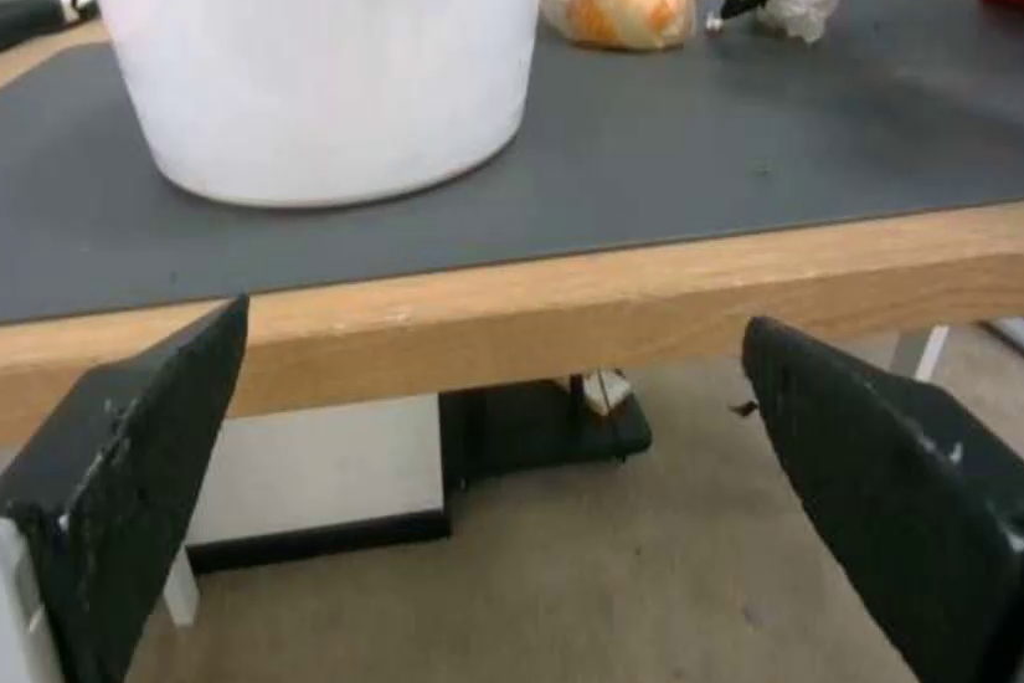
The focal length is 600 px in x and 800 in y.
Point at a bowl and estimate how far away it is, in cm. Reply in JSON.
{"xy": [323, 42], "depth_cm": 22.0}
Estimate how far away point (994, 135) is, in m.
0.28
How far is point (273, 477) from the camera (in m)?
1.10
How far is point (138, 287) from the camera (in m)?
0.22
